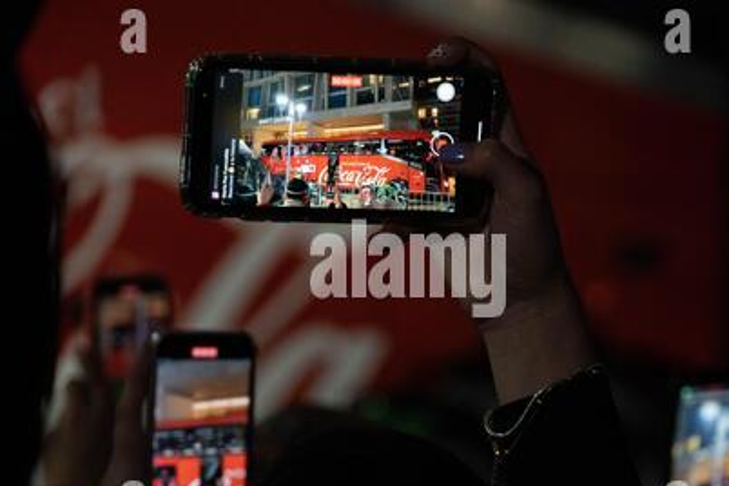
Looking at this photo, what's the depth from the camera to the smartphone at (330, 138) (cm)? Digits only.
95.6

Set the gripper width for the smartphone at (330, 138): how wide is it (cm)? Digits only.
8.1

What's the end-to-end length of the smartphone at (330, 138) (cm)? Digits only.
15.5

